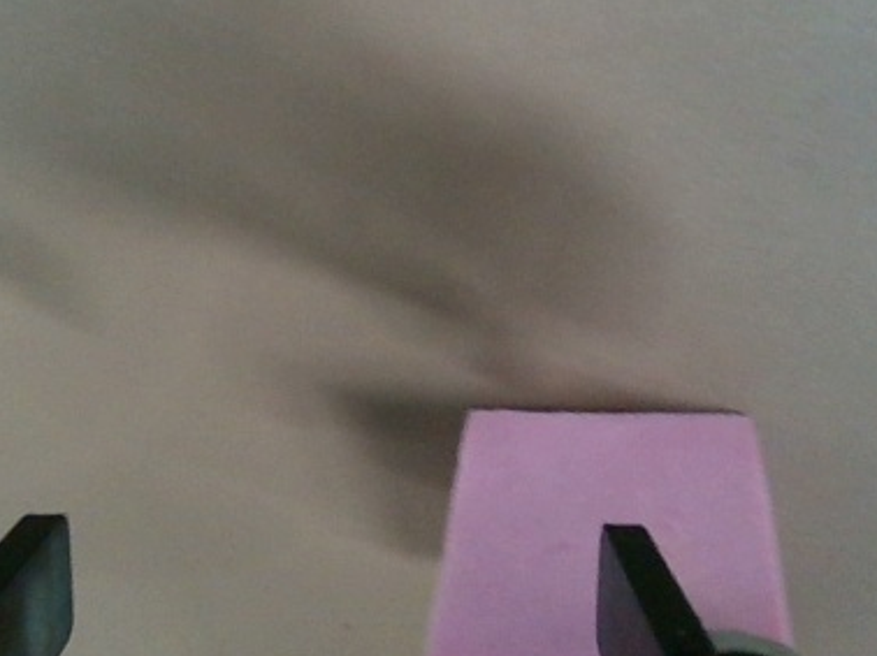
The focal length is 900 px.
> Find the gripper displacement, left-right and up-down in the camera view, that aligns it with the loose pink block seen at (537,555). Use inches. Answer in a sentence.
1.4 inches to the right and 0.1 inches up should do it.
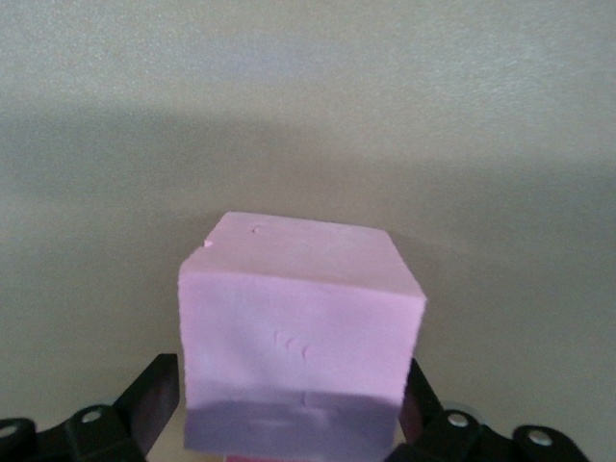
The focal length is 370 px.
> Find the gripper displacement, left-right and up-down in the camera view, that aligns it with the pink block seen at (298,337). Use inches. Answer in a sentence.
0.3 inches to the right and 1.6 inches up should do it.
